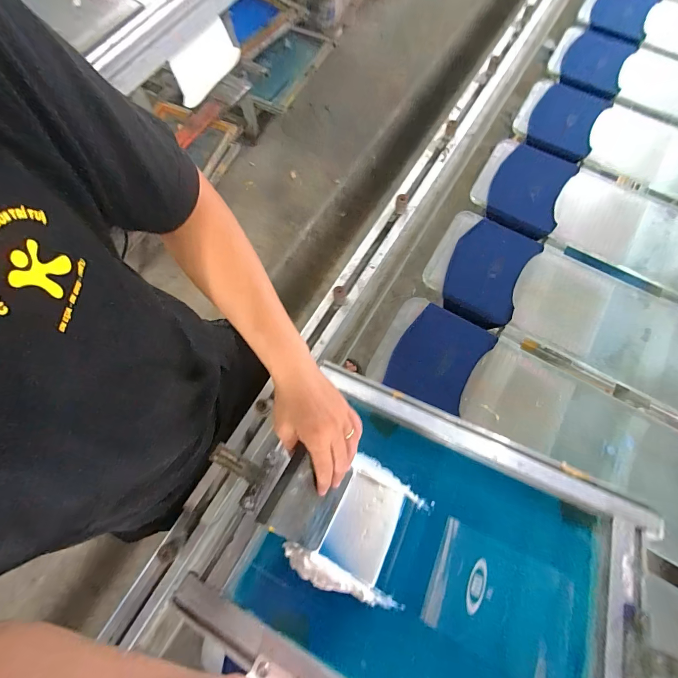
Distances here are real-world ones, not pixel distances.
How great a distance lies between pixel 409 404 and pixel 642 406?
415mm

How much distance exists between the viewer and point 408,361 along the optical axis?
23.94 inches

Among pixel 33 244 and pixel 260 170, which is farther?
pixel 260 170

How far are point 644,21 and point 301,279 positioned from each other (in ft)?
4.490

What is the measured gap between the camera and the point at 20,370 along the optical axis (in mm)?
195

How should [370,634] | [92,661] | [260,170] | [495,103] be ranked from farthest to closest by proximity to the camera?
1. [260,170]
2. [495,103]
3. [370,634]
4. [92,661]

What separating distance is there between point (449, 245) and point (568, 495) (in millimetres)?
458

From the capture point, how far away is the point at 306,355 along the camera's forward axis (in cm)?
40.8

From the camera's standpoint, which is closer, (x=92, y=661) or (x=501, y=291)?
(x=92, y=661)

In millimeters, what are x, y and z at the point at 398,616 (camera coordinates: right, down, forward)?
(72, 336, 407)

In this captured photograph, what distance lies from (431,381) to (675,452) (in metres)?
0.408

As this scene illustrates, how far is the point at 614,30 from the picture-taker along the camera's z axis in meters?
0.897

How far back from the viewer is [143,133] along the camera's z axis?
0.267 meters

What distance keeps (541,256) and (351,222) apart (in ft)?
3.791

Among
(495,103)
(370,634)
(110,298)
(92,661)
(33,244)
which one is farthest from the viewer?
(495,103)

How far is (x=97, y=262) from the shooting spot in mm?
238

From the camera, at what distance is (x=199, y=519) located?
506 mm

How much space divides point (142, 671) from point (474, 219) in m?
0.798

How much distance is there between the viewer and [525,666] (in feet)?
1.232

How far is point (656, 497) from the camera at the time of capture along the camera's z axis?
0.529m

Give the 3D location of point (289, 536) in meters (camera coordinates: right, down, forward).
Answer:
(-0.057, 0.225, 0.384)

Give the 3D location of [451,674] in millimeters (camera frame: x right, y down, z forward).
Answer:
(126, 374, 375)

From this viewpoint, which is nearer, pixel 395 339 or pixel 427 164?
pixel 395 339
